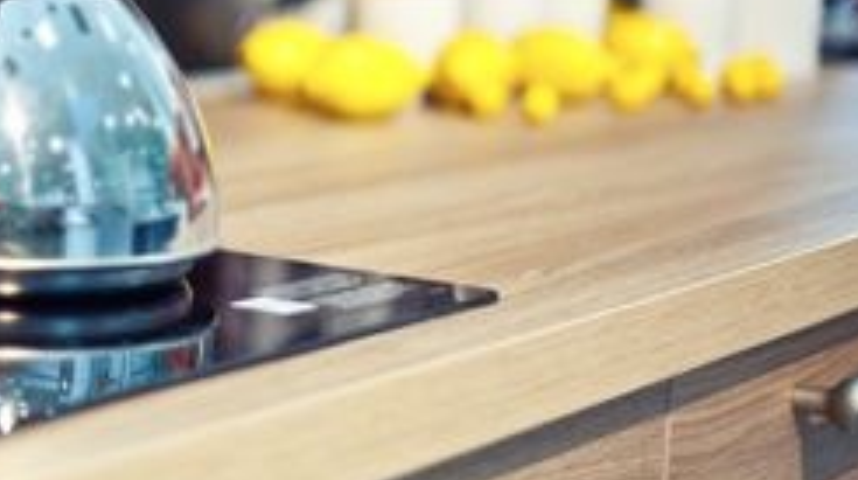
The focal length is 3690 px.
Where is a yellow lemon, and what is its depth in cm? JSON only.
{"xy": [362, 78], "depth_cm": 245.0}
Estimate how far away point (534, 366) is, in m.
1.642
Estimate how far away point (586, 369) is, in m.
1.684
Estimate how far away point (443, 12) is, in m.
2.656
